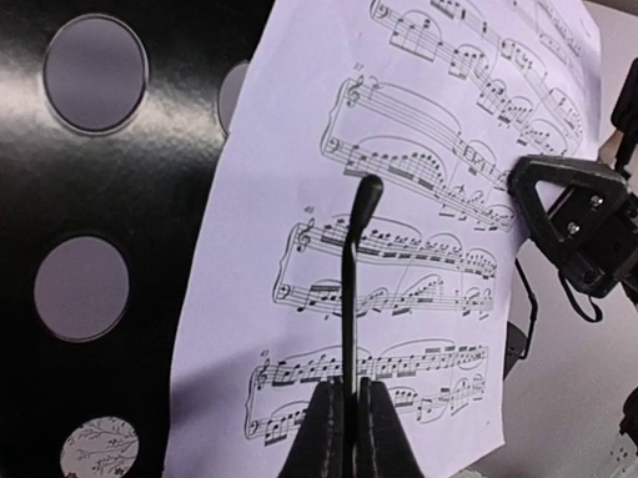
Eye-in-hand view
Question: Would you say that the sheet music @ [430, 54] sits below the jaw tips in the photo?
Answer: no

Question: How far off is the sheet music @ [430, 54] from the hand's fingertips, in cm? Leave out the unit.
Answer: 11.1

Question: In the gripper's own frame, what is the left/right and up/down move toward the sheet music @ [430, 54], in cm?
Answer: right 2.7, then up 6.7

